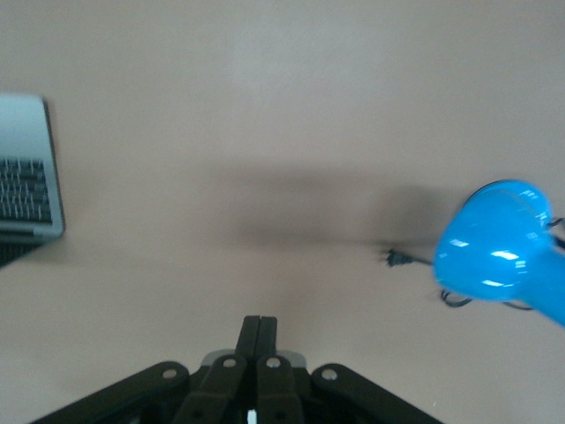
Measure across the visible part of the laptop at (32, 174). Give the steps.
Physical size ≈ 23.4 cm
Edge pixels: (32, 95), (32, 249)
Apparent size = 249 - 95 = 154 px
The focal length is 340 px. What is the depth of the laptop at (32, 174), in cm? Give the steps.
Distance from the camera = focal length × physical size / apparent size = 340 × 23.4 / 154 = 51.7 cm
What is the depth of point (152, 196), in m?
0.533
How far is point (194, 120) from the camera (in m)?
0.495
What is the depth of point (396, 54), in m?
0.462
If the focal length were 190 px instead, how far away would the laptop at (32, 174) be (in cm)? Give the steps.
Distance from the camera = focal length × physical size / apparent size = 190 × 23.4 / 154 = 28.9 cm
